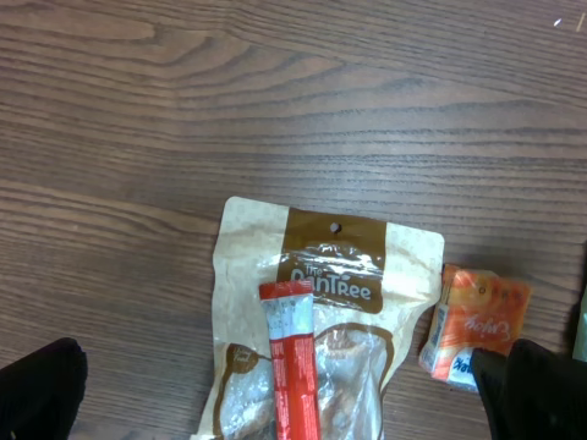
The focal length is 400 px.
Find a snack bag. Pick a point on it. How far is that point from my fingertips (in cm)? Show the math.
Where the fingertips would meet: pixel (285, 362), depth: about 9.5 cm
Snack bag: pixel (482, 304), depth: about 25.6 cm
Forward = object depth - fingertip depth = 25.6 - 9.5 = 16.1 cm
Right of the fingertips: about 12.6 cm
Down from the fingertips: about 2.0 cm
Total distance = sqrt(forward^2 + right^2 + down^2) = sqrt(16.1^2 + 12.6^2 + 2.0^2) = 20.5 cm
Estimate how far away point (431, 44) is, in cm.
27.0
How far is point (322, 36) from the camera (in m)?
0.268
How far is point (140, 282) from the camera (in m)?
0.278
